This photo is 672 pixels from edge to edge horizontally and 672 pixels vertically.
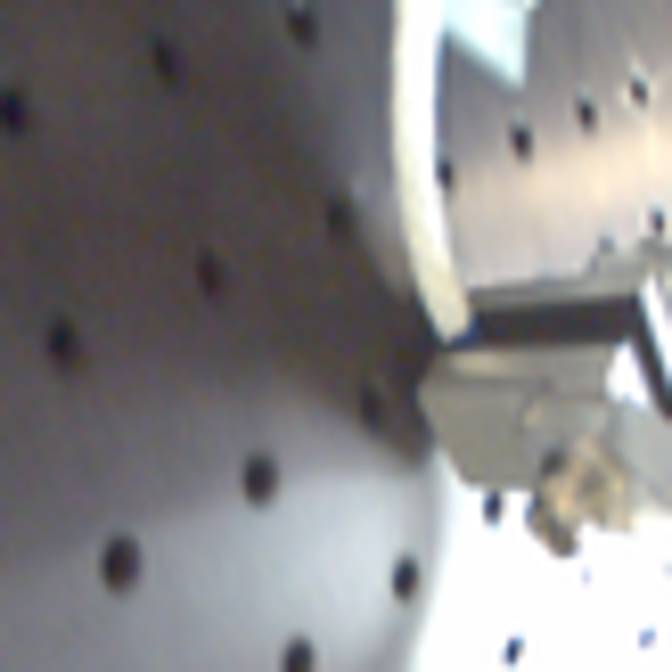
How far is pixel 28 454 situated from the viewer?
107 millimetres

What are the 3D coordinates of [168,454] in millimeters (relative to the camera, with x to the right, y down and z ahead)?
(-24, 13, 120)

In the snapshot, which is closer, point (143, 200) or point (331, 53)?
point (143, 200)

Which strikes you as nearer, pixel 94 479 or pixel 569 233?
pixel 94 479

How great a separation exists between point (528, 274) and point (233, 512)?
0.075 metres

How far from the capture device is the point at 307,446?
0.136 meters

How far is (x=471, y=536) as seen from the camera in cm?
16.0

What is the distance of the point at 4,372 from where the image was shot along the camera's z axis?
0.105 meters

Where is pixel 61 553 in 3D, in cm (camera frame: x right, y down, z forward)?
(-3.7, 2.2, 11.0)

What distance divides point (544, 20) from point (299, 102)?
0.223 feet

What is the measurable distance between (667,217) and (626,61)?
1.27 inches

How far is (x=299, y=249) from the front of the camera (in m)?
0.134

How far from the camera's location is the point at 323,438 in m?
0.138

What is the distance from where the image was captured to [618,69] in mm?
192

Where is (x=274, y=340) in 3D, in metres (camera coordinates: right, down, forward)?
(-0.009, 0.000, 0.132)

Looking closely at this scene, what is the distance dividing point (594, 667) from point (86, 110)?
145mm

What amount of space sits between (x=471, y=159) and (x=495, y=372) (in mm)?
46

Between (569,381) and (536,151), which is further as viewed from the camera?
(536,151)

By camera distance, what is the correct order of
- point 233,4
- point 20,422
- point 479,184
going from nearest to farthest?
point 20,422 < point 233,4 < point 479,184

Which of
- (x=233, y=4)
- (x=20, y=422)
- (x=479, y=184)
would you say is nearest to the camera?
(x=20, y=422)

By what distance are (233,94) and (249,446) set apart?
4.0 centimetres

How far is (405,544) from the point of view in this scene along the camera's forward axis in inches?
5.87

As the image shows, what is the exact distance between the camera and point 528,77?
0.559ft
